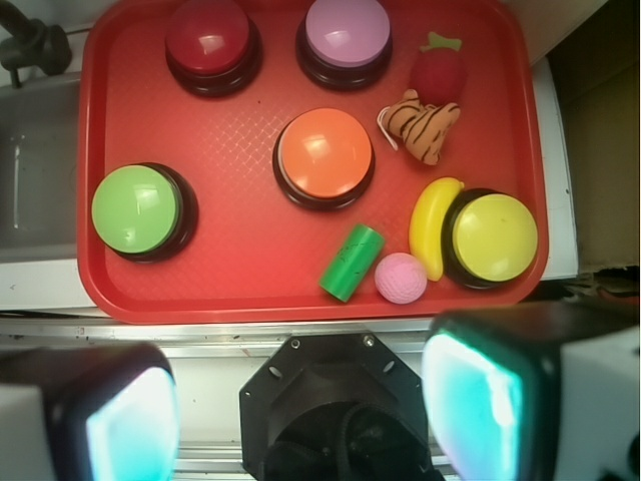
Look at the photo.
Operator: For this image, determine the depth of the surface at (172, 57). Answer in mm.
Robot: Roughly 270 mm from the viewpoint.
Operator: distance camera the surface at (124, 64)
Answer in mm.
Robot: Roughly 293 mm from the viewpoint.
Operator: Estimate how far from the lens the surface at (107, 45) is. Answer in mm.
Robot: Maybe 290 mm.
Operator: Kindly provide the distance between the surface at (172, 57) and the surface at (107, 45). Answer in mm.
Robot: About 81 mm.
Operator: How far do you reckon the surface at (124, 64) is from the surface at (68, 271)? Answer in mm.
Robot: Approximately 196 mm.
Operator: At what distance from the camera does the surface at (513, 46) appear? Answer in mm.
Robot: 289 mm.
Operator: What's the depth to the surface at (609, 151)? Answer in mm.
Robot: I'd say 273 mm.
